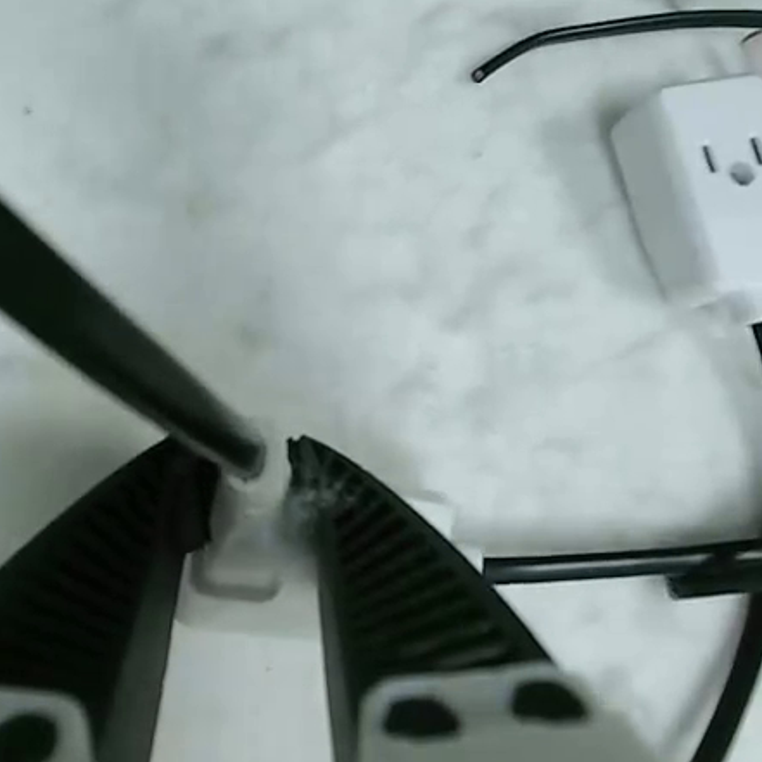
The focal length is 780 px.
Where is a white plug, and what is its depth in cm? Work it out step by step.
Location: (702, 152)
Edge pixels: (684, 87), (752, 321)
Span in the image = sqrt((752 - 684)^2 + (321 - 87)^2) = 244 px
Actual span: about 5.5 cm
Depth = focal length * actual span / span in the image = 780 * 5.5 / 244 = 17.6 cm
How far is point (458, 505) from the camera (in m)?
0.161
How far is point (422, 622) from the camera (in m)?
0.093
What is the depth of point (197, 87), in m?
0.181
